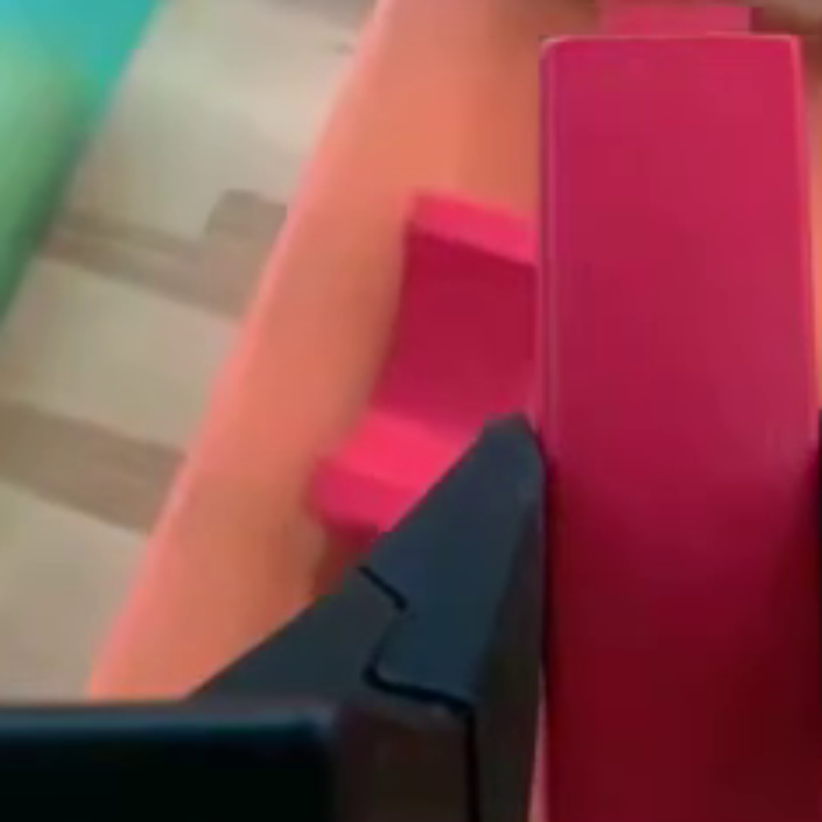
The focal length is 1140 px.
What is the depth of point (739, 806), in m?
0.087
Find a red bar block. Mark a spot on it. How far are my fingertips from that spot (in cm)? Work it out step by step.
Where the fingertips would meet: at (671, 472), depth ≈ 10.9 cm
Red bar block: at (690, 799), depth ≈ 8.7 cm
Ahead = object depth − fingertip depth = 8.7 − 10.9 = -2.2 cm
Right of the fingertips ≈ -0.1 cm
Down from the fingertips ≈ 2.2 cm
Straight-line distance = √(ahead² + right² + down²) = √((-2.2)² + (-0.1)² + 2.2²) = 3.1 cm
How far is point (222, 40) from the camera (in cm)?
25.0
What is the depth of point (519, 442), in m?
0.099
